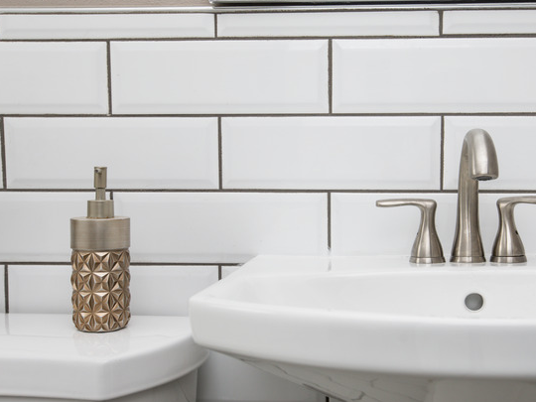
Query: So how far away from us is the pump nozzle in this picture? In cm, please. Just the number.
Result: 82.7
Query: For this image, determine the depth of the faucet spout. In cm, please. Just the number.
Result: 85.6
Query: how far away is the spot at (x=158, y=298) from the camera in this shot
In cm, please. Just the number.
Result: 94.7
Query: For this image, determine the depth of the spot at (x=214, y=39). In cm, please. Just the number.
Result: 92.9
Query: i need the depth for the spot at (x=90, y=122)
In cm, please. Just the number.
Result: 94.0
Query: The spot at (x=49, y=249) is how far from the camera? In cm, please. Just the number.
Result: 95.1
